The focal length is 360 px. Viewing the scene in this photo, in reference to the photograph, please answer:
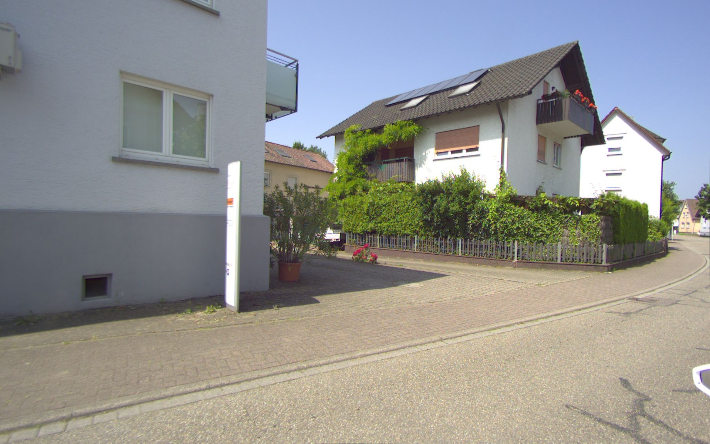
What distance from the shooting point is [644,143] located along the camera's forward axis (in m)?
25.8

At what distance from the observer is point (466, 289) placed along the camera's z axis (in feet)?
27.1

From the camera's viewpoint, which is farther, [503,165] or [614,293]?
[503,165]

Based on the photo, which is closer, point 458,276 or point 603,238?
point 458,276

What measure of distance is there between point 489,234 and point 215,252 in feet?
34.2

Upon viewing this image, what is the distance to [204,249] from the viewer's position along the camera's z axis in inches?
259

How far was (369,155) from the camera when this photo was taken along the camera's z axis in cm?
2263

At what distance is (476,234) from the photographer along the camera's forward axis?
14172 mm

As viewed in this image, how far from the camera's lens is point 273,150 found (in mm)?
36628

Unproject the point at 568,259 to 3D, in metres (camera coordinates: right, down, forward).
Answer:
(7.38, 1.18, 12.73)

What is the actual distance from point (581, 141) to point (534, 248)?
14.7 m

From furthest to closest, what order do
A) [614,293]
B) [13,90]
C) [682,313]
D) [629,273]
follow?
[629,273]
[614,293]
[682,313]
[13,90]

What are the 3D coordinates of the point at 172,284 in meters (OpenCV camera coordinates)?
(-3.16, 0.98, 6.21)

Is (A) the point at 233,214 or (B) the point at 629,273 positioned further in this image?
(B) the point at 629,273

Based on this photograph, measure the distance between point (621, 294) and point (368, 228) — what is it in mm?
11056

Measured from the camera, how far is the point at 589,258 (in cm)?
1279

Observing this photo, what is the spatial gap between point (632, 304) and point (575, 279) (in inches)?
110

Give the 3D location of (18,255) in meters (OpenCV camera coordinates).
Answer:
(-4.53, 0.40, 4.87)

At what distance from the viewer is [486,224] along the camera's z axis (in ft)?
45.3

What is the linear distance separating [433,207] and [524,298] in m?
7.85

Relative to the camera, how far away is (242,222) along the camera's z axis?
7.09 metres

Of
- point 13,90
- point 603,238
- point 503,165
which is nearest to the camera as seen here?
point 13,90

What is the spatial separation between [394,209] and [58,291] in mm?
13125
